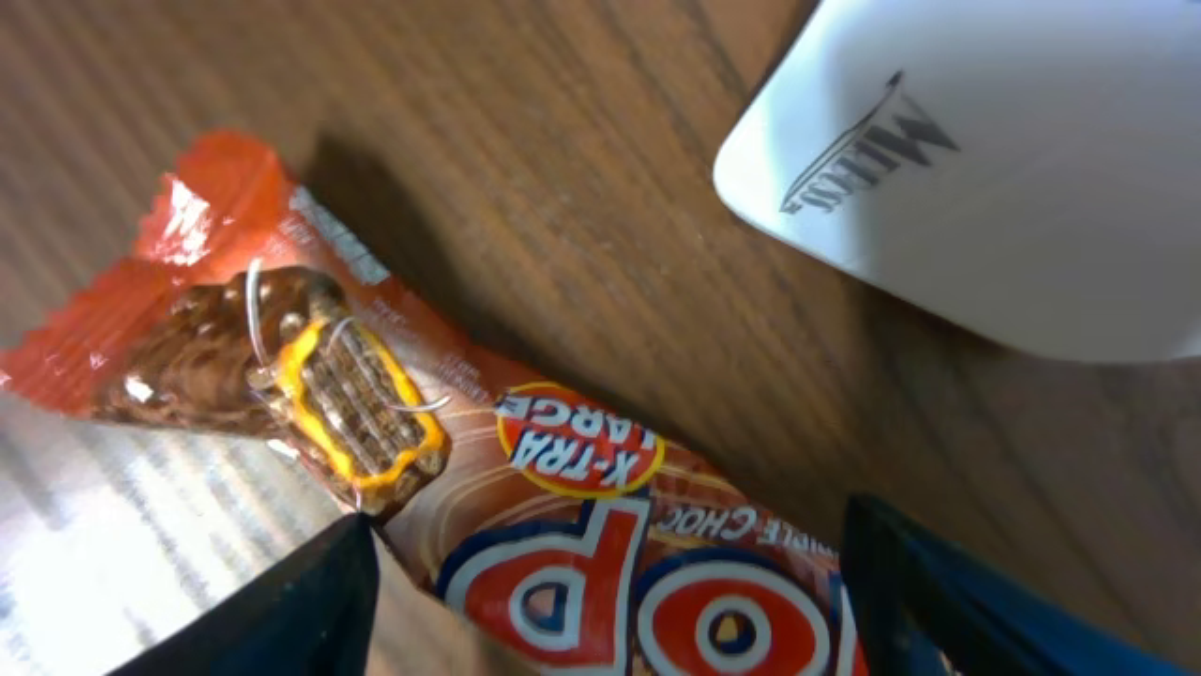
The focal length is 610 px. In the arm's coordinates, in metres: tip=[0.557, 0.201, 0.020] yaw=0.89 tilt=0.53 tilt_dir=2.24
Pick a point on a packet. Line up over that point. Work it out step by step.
Packet: at (248, 331)
Going straight down, the gripper lands at: (593, 558)
Gap right in the image ≈ -0.050 m
Gap up in the image ≈ 0.034 m
Image right, in the arm's axes = (cos(yaw), sin(yaw)) = (cos(0.89), sin(0.89)) = (0.629, 0.777)
Image up, in the arm's axes = (-sin(yaw), cos(yaw)) = (-0.777, 0.629)
Move = gap right · image right + gap up · image up = -0.050 · (0.629, 0.777) + 0.034 · (-0.777, 0.629) = (-0.058, -0.017) m
Goal = tip + move = (0.557, 0.201) + (-0.058, -0.017) = (0.499, 0.184) m
Length of the move = √((-0.058)² + (-0.017)²) = 0.060 m
Already lined up (within 0.02 m)? 0.060 ≥ 0.02, so no
